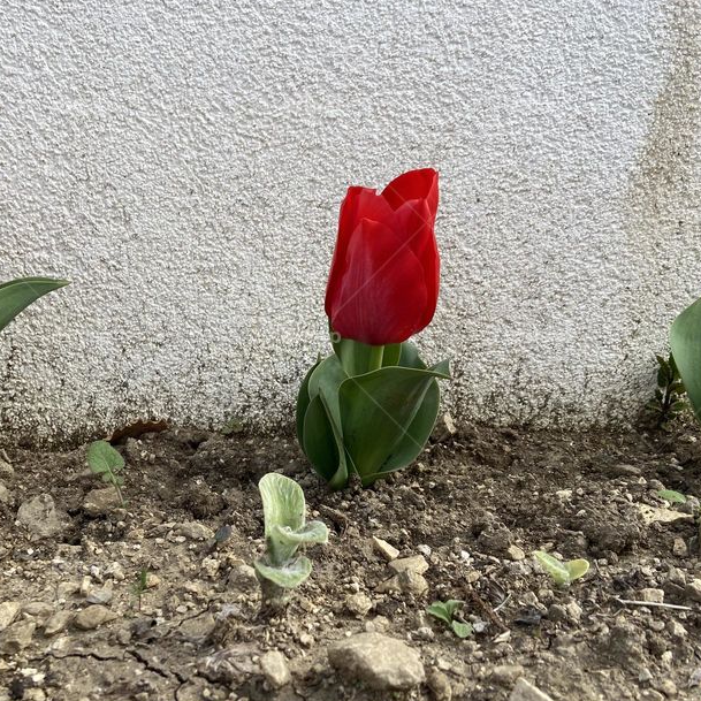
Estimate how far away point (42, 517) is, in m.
0.410
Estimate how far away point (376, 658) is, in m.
0.284
